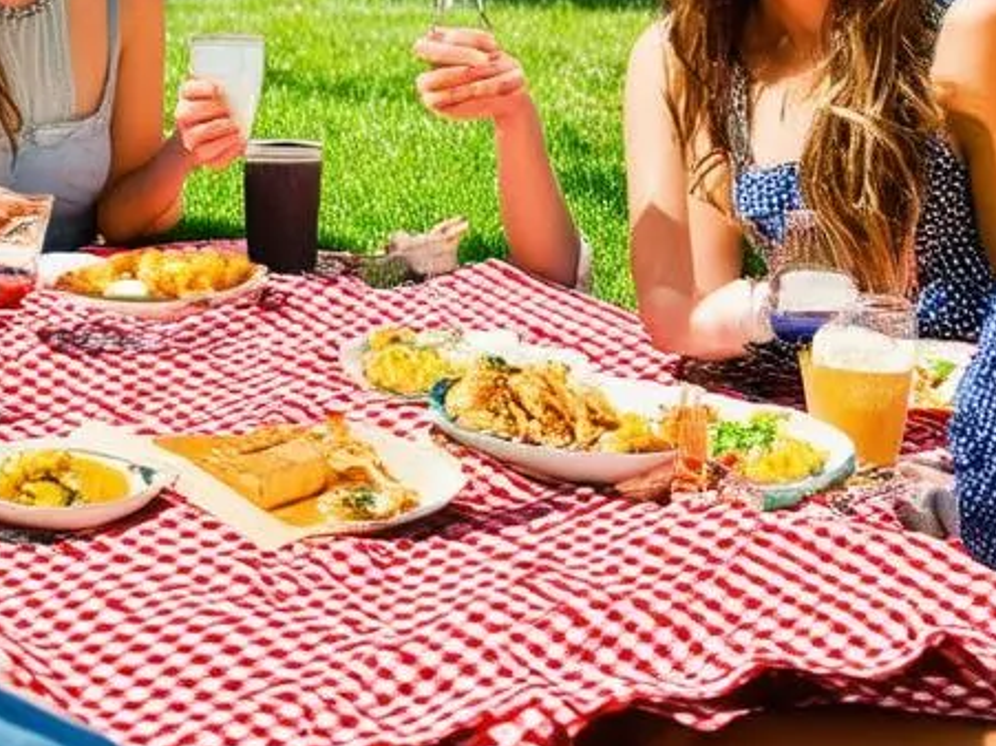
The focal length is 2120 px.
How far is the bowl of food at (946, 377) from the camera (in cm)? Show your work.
Edges: (942, 340), (942, 417)
True size: about 12.2 cm
Size in pixels = 417 - 340 = 77 px
Depth = focal length * true size / size in pixels = 2120 * 12.2 / 77 = 335.9 cm
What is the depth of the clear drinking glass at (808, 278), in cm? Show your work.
Edges: (798, 208), (799, 349)
True size: about 21.2 cm
Size in pixels = sqrt((799 - 798)^2 + (349 - 208)^2) = 141 px
Depth = focal length * true size / size in pixels = 2120 * 21.2 / 141 = 318.8 cm
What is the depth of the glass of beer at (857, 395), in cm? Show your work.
Edges: (887, 299), (861, 470)
True size: about 24.7 cm
Size in pixels = sqrt((887 - 861)^2 + (470 - 299)^2) = 173 px
Depth = focal length * true size / size in pixels = 2120 * 24.7 / 173 = 302.7 cm
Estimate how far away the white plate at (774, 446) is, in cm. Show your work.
Edges: (710, 444), (856, 470)
True size: about 20.9 cm
Size in pixels = sqrt((856 - 710)^2 + (470 - 444)^2) = 148 px
Depth = focal length * true size / size in pixels = 2120 * 20.9 / 148 = 299.4 cm
